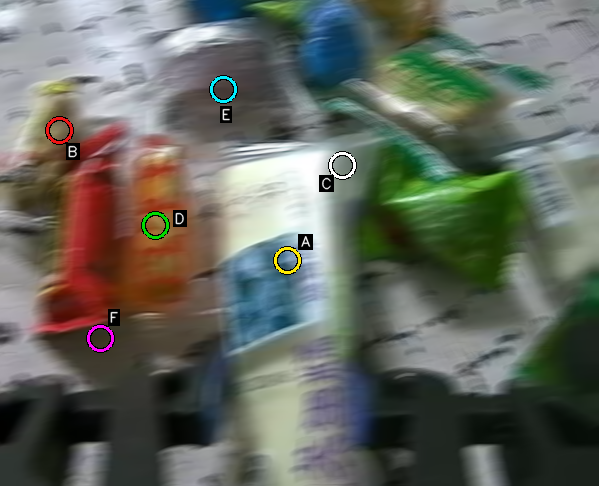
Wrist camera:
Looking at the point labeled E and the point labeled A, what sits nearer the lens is the point labeled A.
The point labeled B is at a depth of 0.166 meters.
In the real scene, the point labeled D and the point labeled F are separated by 0.039 meters, point to point.
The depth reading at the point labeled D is 0.153 meters.
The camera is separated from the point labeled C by 0.159 meters.
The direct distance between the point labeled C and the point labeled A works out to 0.036 meters.
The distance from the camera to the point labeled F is 0.153 meters.
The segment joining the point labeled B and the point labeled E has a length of 0.061 meters.
